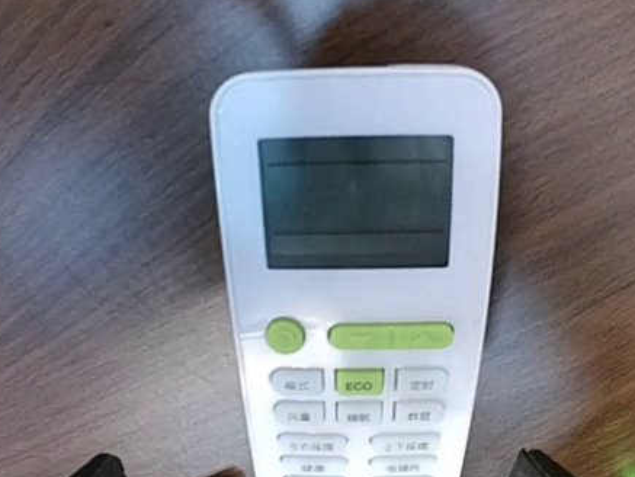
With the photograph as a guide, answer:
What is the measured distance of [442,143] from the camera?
0.288 feet

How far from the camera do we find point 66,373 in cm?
13.5

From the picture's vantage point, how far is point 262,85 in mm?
87

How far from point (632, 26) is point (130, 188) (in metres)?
0.13

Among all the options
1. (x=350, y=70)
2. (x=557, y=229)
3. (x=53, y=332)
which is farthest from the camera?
(x=53, y=332)

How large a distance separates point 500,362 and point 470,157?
0.06 meters

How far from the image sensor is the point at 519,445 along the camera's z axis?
0.440 ft

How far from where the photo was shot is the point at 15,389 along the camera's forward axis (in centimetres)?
14.1

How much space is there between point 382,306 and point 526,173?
45 mm

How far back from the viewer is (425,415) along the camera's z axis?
10.9cm

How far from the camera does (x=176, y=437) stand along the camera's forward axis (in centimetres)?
14.0

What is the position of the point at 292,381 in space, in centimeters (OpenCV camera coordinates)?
(-0.6, 3.2, 10.9)

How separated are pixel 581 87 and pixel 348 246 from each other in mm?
65

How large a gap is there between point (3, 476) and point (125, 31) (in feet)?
0.60

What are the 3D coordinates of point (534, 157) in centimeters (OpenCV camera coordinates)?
(4.9, -1.8, 10.4)

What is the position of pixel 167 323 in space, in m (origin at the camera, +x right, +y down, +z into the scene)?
(-0.039, 0.023, 0.125)

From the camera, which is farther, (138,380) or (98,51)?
(138,380)

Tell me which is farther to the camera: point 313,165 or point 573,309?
point 573,309

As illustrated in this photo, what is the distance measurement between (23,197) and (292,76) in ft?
0.27

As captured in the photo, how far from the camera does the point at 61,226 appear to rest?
0.12 meters

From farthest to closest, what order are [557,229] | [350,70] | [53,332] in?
[53,332], [557,229], [350,70]

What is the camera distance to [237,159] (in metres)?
0.09
